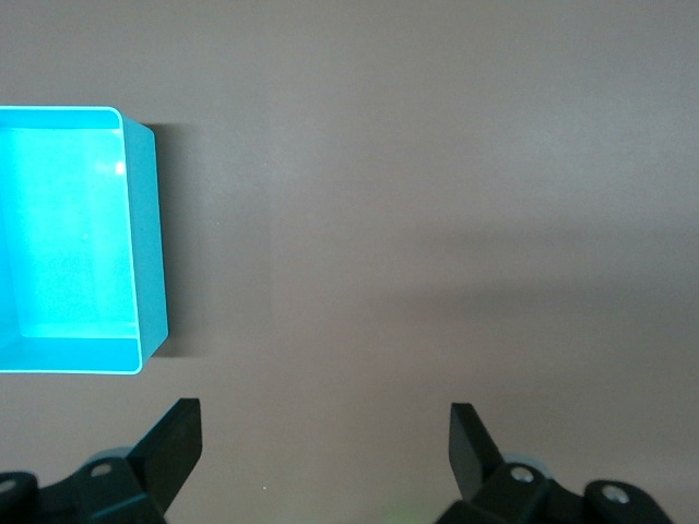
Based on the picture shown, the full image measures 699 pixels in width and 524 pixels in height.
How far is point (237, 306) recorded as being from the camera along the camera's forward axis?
0.614m

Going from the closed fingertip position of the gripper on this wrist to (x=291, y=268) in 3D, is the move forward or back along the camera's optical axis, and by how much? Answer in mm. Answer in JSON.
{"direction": "forward", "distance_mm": 440}

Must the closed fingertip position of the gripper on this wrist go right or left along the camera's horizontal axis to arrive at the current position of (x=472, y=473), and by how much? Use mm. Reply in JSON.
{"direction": "right", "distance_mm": 45}

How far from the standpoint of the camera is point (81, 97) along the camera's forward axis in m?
0.564

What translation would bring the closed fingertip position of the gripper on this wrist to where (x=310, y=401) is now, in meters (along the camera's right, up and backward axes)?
(-0.054, -0.142, -0.476)

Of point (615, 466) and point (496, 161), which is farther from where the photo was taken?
point (615, 466)

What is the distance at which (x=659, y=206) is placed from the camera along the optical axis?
0.589 metres

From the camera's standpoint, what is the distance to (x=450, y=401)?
0.640 meters

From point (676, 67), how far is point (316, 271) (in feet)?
1.821

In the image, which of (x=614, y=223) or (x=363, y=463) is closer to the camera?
(x=614, y=223)

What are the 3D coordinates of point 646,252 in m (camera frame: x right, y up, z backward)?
(0.419, 0.020, -0.600)

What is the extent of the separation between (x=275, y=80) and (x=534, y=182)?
0.379 m

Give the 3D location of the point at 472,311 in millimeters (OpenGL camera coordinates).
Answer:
(174, -66, -615)

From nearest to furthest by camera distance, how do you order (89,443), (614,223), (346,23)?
1. (346,23)
2. (614,223)
3. (89,443)

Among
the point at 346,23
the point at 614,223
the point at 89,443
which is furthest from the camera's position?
the point at 89,443

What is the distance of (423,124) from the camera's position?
1.872 ft

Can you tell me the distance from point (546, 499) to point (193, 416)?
111 mm

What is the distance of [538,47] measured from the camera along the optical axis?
0.553 metres

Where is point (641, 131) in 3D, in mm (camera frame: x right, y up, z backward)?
(394, 184, -572)

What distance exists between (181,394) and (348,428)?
0.850 feet

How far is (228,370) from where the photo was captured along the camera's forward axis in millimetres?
632

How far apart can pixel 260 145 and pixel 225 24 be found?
0.523 ft

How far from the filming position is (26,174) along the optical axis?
0.584m

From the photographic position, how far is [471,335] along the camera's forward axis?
62.2 cm

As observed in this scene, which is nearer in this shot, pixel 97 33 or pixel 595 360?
pixel 97 33

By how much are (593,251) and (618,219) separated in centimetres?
5.5

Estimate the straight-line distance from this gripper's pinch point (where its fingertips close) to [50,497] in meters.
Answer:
0.089
